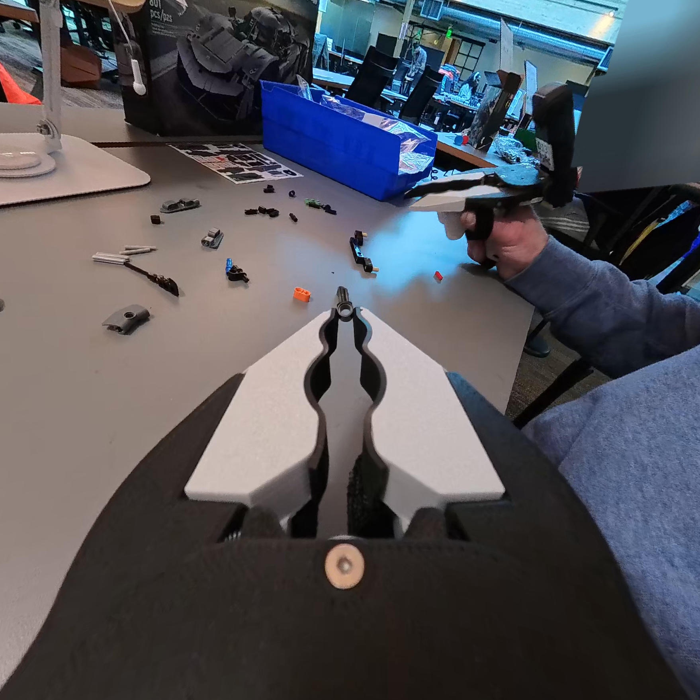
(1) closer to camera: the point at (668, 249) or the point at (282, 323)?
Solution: The point at (282, 323).
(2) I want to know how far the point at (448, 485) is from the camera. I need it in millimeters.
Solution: 65 mm.
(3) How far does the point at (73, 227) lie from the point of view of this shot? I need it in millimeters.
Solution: 284 mm.
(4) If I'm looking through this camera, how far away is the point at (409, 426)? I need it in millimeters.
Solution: 78 mm.
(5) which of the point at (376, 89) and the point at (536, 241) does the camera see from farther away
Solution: The point at (376, 89).
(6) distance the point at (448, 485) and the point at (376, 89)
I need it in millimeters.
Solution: 2884 mm.
